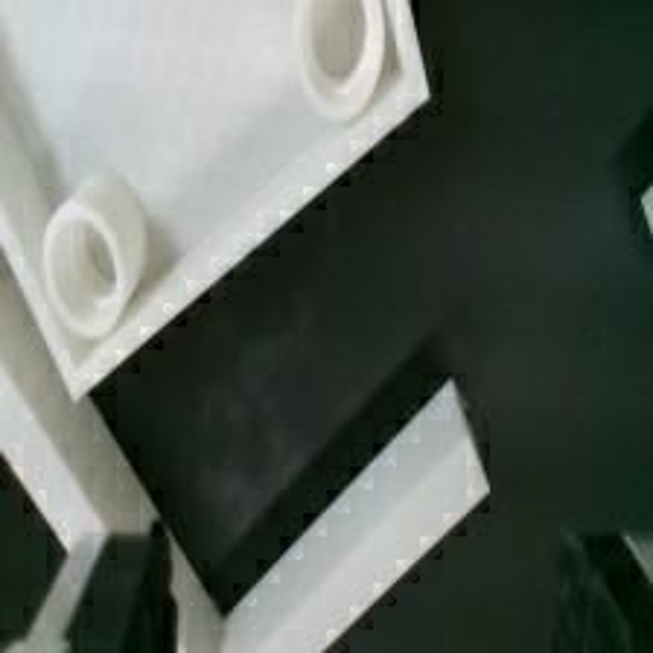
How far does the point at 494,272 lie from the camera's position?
21.7 centimetres

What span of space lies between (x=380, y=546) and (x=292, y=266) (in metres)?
0.09

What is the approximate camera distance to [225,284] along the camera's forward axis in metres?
0.22

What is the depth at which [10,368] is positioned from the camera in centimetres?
19.4

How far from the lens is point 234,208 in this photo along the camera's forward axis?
20.5cm

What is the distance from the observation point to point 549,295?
0.722ft

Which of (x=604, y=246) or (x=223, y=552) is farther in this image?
(x=223, y=552)

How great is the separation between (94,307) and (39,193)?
3.8cm

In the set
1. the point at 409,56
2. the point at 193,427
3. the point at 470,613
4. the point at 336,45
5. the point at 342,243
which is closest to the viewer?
the point at 409,56

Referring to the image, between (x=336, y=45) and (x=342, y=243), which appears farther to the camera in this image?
(x=342, y=243)

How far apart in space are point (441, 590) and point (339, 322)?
4.35 inches

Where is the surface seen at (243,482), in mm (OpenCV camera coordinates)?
(-46, 48, 241)

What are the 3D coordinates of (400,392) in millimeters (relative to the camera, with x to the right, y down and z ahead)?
(35, 20, 231)

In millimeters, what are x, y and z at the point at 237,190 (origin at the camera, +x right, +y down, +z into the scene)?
(-41, -32, 203)

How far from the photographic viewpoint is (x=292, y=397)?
0.756 ft

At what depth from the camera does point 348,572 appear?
22.2cm

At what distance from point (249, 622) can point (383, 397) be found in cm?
9.8

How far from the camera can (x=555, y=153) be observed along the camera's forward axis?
0.20m

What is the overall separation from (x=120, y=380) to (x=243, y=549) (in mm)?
81

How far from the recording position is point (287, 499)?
0.24 m

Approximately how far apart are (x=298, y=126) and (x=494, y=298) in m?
0.10

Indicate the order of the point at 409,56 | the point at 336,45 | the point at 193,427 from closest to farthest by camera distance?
1. the point at 409,56
2. the point at 336,45
3. the point at 193,427

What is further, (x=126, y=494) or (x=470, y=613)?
(x=470, y=613)
